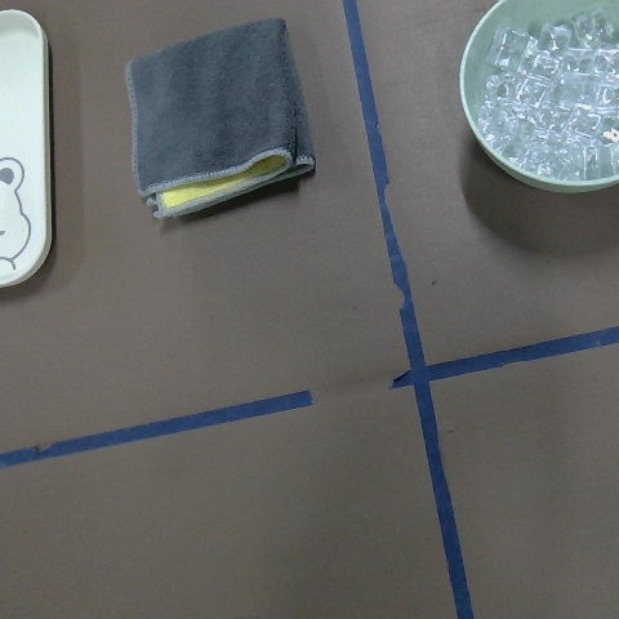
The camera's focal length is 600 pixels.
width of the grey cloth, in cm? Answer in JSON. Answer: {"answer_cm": 12.5}
